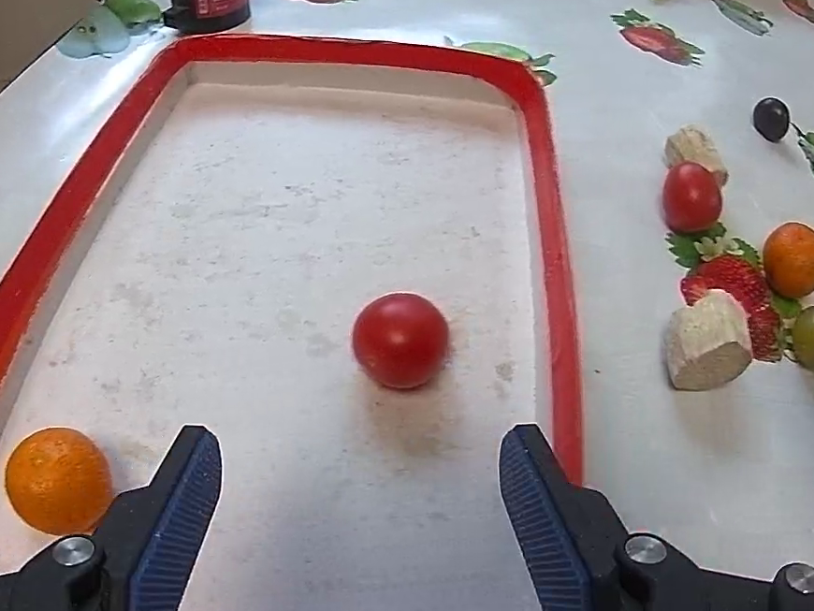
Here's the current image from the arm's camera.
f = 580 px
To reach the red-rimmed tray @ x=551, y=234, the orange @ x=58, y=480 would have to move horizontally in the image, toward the right.
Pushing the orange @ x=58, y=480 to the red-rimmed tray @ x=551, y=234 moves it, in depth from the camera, farther
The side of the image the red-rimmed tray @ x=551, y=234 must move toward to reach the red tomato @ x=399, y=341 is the left.
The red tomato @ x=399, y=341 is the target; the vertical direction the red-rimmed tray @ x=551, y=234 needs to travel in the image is down.
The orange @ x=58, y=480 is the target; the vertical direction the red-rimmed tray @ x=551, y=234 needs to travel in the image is down.
